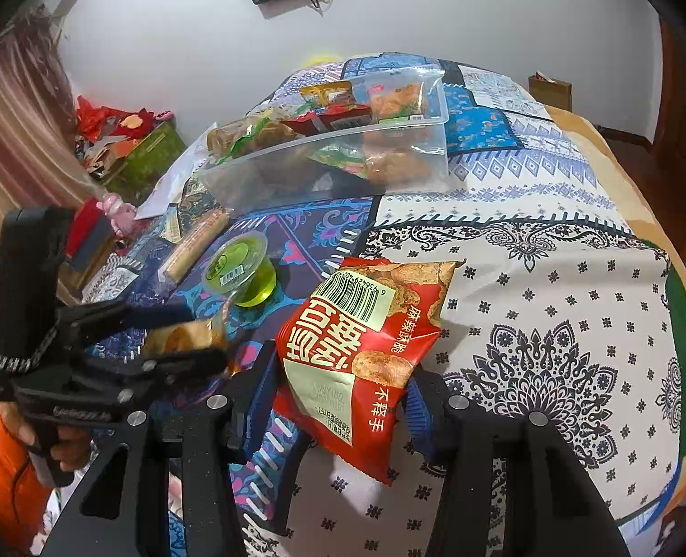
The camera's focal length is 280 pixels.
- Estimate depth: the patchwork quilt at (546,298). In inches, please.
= 4.8
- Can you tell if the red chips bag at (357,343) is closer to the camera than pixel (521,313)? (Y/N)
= Y
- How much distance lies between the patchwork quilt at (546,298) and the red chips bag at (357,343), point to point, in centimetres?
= 11.0
